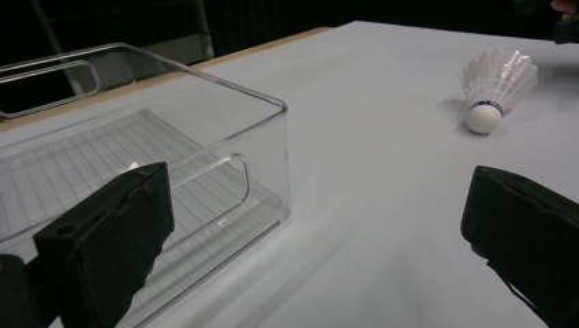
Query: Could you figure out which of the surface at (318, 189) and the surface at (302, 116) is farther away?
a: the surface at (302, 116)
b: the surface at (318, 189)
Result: a
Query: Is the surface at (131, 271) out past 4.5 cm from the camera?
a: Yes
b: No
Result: a
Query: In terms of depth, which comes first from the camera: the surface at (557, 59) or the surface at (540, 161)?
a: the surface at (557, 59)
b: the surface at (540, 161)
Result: b
